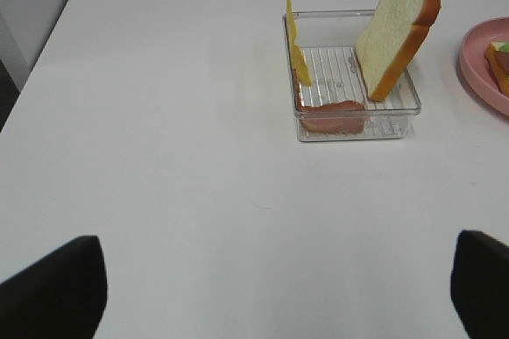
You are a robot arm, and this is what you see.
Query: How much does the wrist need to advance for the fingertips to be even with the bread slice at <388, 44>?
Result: 39.8 cm
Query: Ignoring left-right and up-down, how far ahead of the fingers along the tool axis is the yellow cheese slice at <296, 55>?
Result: 42.4 cm
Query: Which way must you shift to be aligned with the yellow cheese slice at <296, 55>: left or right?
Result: right
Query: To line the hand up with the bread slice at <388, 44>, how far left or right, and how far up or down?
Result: right by 13.0 cm, then up by 1.0 cm
